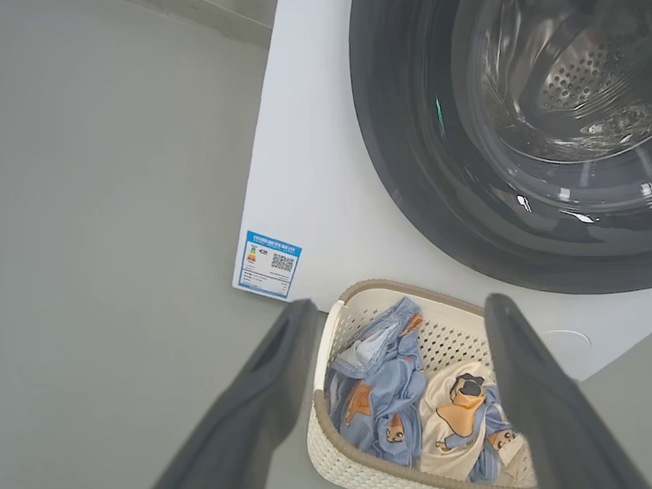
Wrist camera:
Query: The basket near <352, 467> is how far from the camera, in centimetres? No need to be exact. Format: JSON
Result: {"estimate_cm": 40}
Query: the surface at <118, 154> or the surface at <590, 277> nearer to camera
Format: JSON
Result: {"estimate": "surface at <590, 277>"}
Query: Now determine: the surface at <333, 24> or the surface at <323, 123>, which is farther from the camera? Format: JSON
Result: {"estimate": "surface at <323, 123>"}
